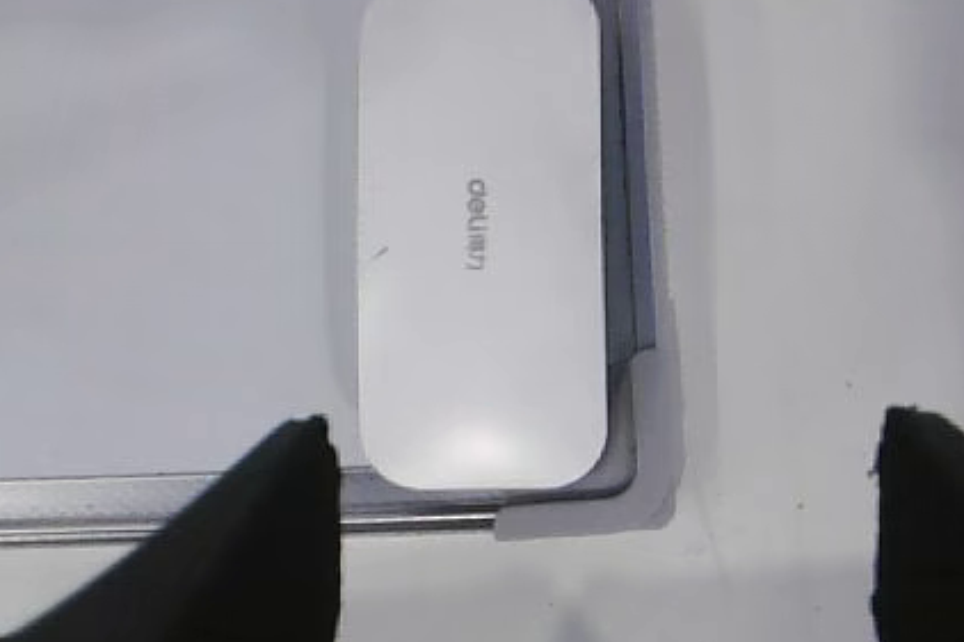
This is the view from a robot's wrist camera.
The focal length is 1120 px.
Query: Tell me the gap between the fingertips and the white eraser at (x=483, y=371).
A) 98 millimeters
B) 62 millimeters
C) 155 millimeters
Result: C
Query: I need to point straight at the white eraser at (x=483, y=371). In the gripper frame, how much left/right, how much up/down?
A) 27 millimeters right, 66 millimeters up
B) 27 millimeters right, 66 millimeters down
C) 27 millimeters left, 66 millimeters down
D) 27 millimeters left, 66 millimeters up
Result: C
